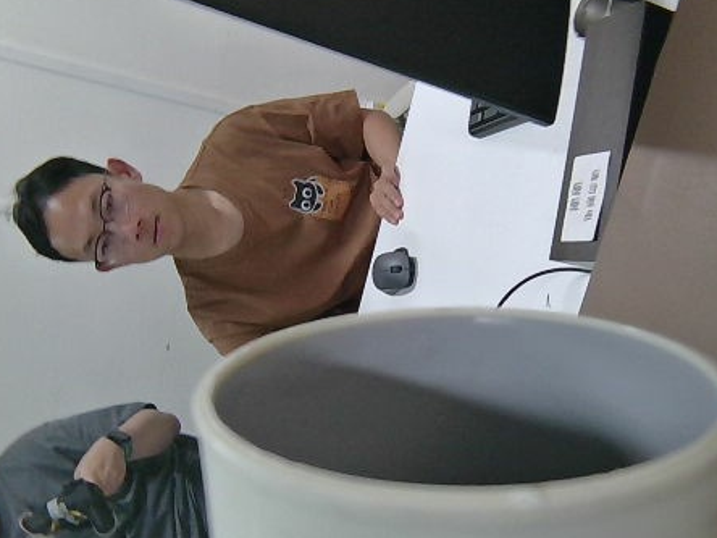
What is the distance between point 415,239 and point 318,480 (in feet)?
3.397

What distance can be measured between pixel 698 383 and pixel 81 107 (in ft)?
7.515

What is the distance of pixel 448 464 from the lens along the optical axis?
0.482 feet

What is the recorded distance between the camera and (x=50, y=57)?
2.143 m

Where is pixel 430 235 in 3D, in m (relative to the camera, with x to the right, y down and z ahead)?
(0.104, -0.049, 1.073)

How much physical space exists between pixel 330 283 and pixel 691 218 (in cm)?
88.8

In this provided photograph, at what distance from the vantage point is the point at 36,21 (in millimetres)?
2111

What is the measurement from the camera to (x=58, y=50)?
2.147 metres

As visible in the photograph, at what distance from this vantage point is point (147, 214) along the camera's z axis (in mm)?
1154

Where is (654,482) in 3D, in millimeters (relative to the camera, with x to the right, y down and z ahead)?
(35, 25, 85)

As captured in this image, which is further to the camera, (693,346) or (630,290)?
(630,290)

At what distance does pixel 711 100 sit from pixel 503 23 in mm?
277

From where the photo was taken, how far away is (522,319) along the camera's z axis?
0.477 feet

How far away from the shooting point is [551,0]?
2.553 ft

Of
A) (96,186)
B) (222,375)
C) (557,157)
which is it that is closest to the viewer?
(222,375)

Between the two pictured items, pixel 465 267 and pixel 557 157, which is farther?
pixel 465 267

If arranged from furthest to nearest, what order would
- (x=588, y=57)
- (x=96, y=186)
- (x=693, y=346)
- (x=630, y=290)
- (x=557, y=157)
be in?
(x=96, y=186), (x=557, y=157), (x=588, y=57), (x=630, y=290), (x=693, y=346)

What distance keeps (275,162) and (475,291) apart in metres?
0.557

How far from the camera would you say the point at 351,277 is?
136.7 centimetres

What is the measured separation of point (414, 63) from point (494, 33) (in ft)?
0.331

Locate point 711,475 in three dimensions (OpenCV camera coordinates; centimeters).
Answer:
(4.7, 2.8, 9.6)

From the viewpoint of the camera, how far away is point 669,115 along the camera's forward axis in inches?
22.45

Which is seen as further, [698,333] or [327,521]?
[698,333]
